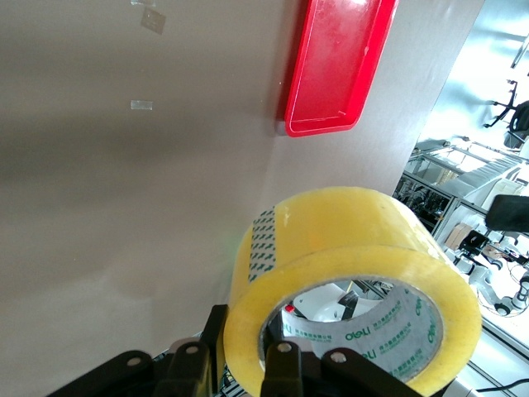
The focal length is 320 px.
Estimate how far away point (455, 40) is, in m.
1.029
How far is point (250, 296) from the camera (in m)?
0.123
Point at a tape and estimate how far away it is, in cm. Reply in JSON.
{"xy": [329, 235], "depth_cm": 12.1}
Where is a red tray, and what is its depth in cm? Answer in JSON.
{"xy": [344, 36], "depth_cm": 67.0}
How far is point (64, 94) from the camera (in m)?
0.396
